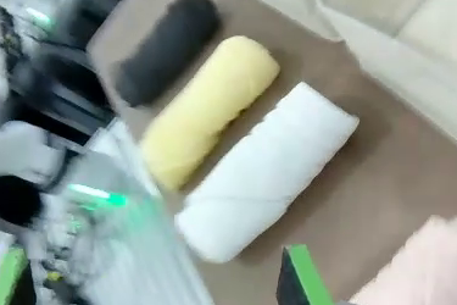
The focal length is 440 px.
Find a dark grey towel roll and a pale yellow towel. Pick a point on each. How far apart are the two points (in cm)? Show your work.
Dark grey towel roll: pixel (190, 21), depth ≈ 67.0 cm
Pale yellow towel: pixel (239, 70), depth ≈ 52.6 cm
Offset across the image ≈ 11.4 cm
Depth offset = 67.0 − 52.6 = 14.4 cm
Distance = √(offset across the image² + depth offset²) = √(11.4² + 14.4²) = 18.4 cm
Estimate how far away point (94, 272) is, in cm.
93.7
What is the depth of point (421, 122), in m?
0.392
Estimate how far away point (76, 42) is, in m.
1.918
